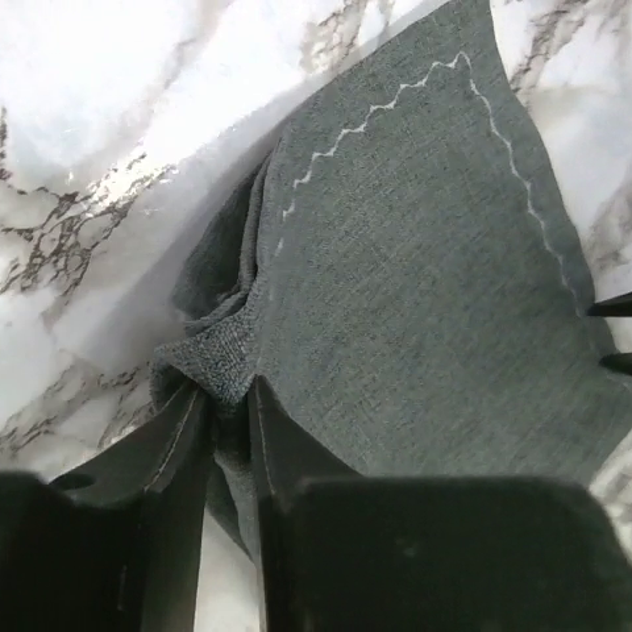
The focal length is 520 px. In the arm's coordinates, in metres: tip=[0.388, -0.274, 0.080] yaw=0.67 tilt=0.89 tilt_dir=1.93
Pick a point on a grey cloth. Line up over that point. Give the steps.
Grey cloth: at (404, 290)
Going straight down, the gripper lands at: (230, 387)
Gap right in the picture ≈ 0.103 m
Gap up in the picture ≈ 0.029 m
Picture right, in the arm's axes = (cos(yaw), sin(yaw)) = (cos(0.67), sin(0.67)) = (0.784, 0.621)
Picture up, in the arm's axes = (-sin(yaw), cos(yaw)) = (-0.621, 0.784)
Move = gap right × picture right + gap up × picture up = 0.103 × (0.784, 0.621) + 0.029 × (-0.621, 0.784) = (0.063, 0.087) m
Target = tip + move = (0.388, -0.274) + (0.063, 0.087) = (0.451, -0.187) m
Length of the move = √(0.063² + 0.087²) = 0.107 m
Lined up before the move (within 0.02 m)? 0.107 ≥ 0.02, so no
